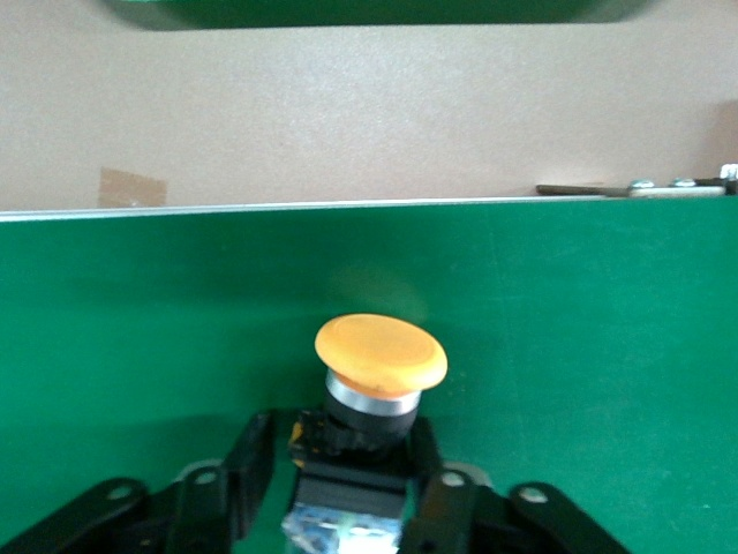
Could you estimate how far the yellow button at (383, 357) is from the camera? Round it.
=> Approximately 12 centimetres
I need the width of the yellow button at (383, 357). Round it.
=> Approximately 4 centimetres
